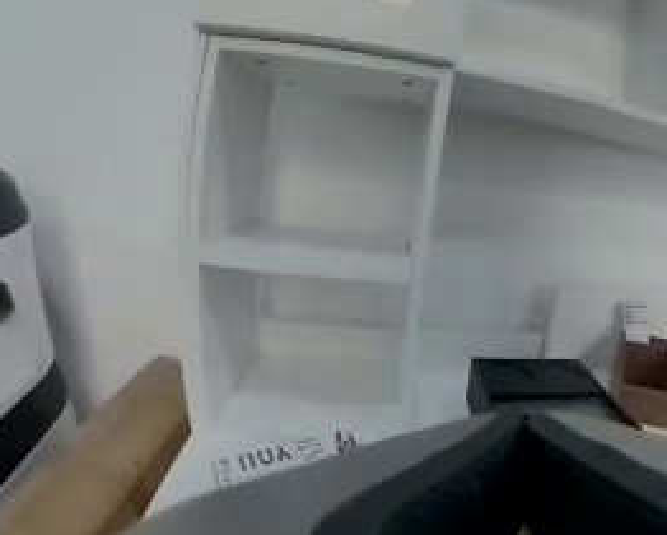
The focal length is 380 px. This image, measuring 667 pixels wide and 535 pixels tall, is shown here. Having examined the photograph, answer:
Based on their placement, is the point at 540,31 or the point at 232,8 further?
the point at 540,31

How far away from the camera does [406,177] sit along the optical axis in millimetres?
690

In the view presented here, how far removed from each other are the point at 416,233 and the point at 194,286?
0.273 meters

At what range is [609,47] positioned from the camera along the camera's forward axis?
54.2 cm

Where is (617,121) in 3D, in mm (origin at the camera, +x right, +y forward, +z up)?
(389, 420, 217)

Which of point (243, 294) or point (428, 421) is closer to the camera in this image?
point (428, 421)

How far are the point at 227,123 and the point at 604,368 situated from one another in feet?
2.715

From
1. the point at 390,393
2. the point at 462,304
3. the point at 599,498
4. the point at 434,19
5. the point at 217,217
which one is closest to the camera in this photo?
the point at 599,498

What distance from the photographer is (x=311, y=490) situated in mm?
77

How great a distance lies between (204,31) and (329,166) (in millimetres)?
334

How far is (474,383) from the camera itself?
57.8 centimetres

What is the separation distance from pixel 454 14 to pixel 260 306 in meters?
0.576

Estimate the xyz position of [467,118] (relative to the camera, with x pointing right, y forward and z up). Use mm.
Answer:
(228, 651, 277)

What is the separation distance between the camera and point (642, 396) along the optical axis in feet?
1.576

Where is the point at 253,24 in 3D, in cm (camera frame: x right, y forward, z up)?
(-10.6, 40.4, 25.5)

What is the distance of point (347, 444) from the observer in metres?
0.494

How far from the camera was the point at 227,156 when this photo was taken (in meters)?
0.529

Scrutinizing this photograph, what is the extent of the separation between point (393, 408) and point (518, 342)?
1.011 feet

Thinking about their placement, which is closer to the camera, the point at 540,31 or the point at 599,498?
the point at 599,498

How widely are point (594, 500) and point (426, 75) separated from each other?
0.431 metres

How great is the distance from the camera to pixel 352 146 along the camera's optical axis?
69.5 cm

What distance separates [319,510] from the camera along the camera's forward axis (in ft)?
0.228

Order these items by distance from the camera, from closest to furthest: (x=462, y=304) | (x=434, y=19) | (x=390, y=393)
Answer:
(x=434, y=19), (x=390, y=393), (x=462, y=304)
